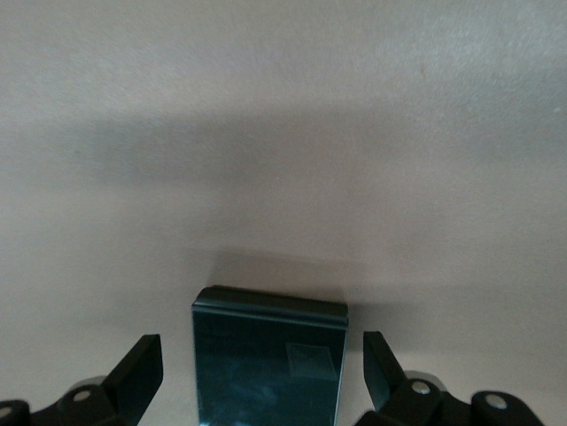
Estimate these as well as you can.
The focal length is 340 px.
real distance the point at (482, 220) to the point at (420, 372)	0.076 meters
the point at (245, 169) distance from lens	0.146 meters
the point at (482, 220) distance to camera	0.136 meters
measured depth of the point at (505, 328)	0.149 meters
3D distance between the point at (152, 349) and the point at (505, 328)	0.151 meters
